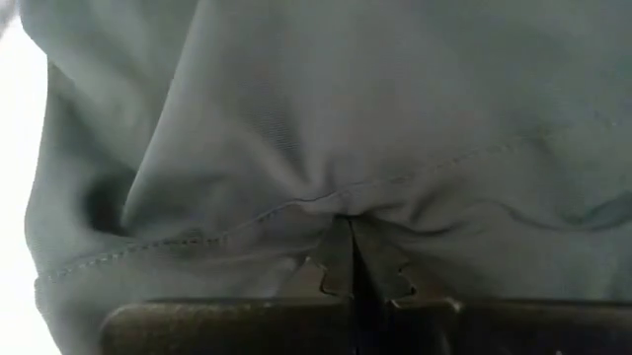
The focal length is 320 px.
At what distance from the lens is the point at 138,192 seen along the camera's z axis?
11.3 cm

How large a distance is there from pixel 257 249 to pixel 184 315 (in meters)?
0.079

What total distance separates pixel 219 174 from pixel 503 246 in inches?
3.68

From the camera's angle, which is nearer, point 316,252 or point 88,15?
point 316,252

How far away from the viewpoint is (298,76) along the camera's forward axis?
0.346 ft

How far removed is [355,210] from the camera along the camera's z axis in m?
0.104

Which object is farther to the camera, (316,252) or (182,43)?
(182,43)

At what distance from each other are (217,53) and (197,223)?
5.9 cm

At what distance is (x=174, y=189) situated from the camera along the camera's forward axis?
0.367ft

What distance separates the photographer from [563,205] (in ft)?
0.308

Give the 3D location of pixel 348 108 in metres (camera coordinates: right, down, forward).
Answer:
(0.010, -0.022, 0.103)

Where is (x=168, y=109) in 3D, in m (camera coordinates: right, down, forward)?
(-0.050, -0.023, 0.108)

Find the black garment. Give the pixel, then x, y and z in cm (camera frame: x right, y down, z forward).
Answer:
(336, 209), at (0.6, 1.0, 10.6)

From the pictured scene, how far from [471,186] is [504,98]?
2.9cm

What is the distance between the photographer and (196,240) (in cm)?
11.4

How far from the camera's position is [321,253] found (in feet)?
0.250

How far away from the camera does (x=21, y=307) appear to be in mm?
126
